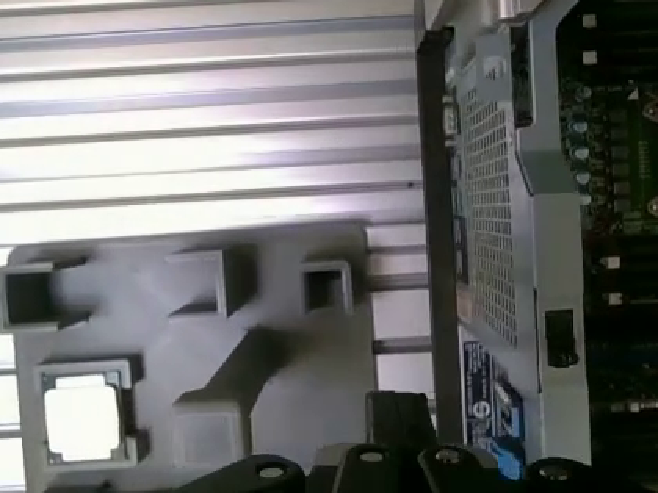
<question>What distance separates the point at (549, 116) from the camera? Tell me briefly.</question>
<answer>About 0.219 m.</answer>
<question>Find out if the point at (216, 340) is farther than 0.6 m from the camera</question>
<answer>no</answer>
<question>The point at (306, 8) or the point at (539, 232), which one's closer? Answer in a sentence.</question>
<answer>I'd say the point at (539, 232).</answer>
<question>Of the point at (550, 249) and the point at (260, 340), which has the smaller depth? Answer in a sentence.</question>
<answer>The nearer one is the point at (550, 249).</answer>
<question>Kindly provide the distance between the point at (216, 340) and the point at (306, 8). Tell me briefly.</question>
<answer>Roughly 0.210 m in a straight line.</answer>
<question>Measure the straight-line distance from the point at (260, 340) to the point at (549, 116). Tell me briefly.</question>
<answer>About 0.221 m apart.</answer>
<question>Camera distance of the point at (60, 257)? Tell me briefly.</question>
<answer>Roughly 0.381 m.</answer>
